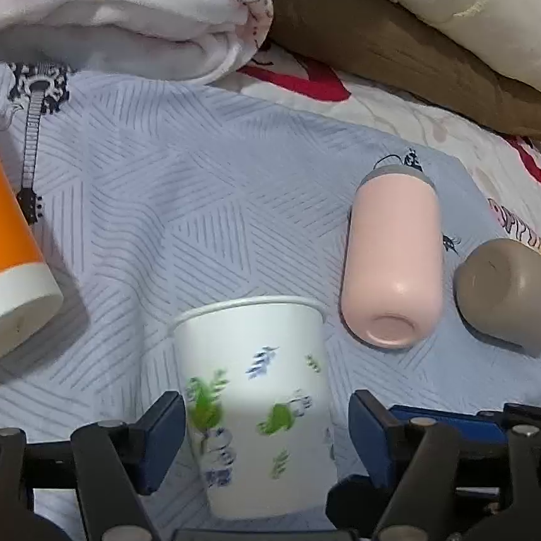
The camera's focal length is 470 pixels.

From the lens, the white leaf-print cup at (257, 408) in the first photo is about 0.166m away.
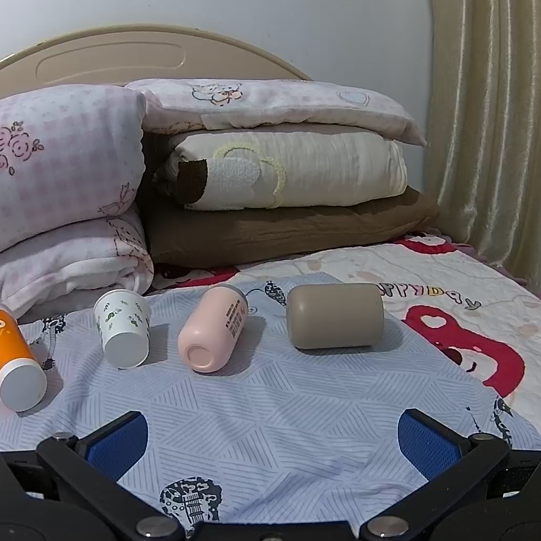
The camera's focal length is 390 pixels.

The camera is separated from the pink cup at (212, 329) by 0.410m.
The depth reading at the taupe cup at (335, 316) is 0.435m.
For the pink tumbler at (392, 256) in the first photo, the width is 0.060m.
